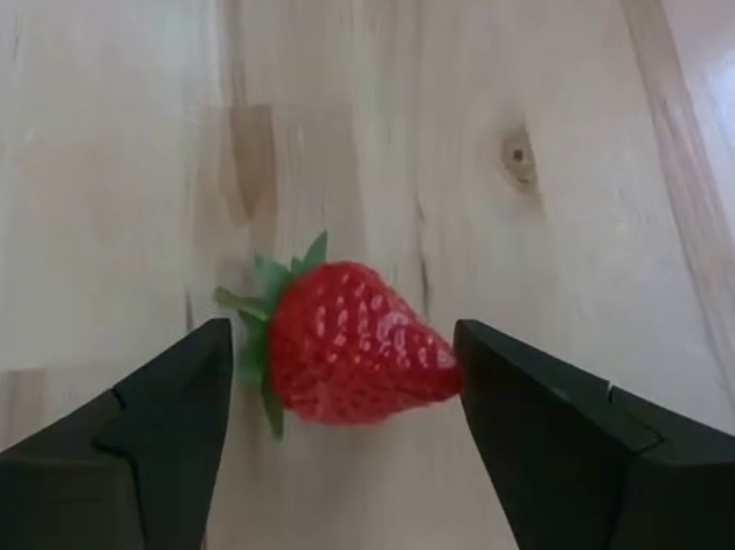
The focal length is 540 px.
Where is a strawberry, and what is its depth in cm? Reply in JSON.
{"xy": [347, 360], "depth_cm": 10.5}
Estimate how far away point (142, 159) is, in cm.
13.6
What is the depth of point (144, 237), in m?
0.13
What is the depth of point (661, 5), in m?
0.14
